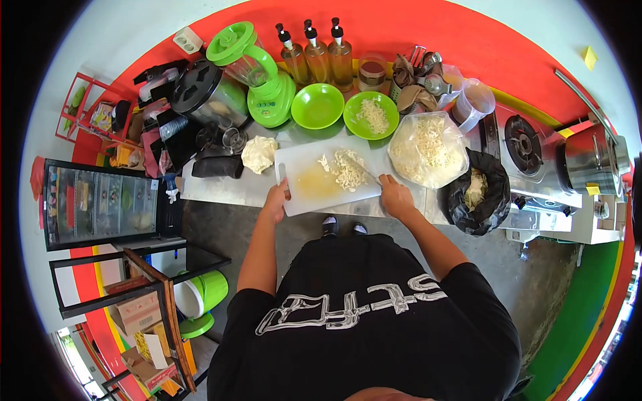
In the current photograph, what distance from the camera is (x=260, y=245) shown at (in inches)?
18.38

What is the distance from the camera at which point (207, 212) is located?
147.2 cm

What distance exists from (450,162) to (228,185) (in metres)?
0.76

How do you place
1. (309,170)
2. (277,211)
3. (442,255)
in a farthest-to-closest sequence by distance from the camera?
(309,170), (277,211), (442,255)

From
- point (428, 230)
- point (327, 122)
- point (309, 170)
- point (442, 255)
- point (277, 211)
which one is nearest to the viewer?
point (442, 255)

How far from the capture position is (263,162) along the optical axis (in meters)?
0.64

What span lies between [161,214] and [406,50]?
1.94 meters

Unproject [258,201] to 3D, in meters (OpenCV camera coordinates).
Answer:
(-0.262, -0.005, 0.686)

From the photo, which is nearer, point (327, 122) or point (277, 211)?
point (277, 211)

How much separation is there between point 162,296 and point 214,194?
2.351 ft

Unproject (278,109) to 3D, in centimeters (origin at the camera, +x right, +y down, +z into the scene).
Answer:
(-18.4, -31.5, 61.9)

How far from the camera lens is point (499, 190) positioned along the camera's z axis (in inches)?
18.51

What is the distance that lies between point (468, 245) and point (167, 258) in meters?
2.45

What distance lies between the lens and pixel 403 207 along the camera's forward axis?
52.1 centimetres

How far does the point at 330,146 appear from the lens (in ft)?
2.05

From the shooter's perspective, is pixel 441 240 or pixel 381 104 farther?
pixel 381 104

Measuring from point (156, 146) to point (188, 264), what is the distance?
146.9 centimetres

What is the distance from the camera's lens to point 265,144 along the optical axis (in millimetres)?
631

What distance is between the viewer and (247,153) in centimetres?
63.1

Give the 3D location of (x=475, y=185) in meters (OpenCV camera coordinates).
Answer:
(0.456, -0.056, 0.547)

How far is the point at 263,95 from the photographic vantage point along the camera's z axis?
58.1cm

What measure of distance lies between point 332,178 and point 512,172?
618 mm

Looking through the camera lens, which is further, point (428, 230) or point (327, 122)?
point (327, 122)
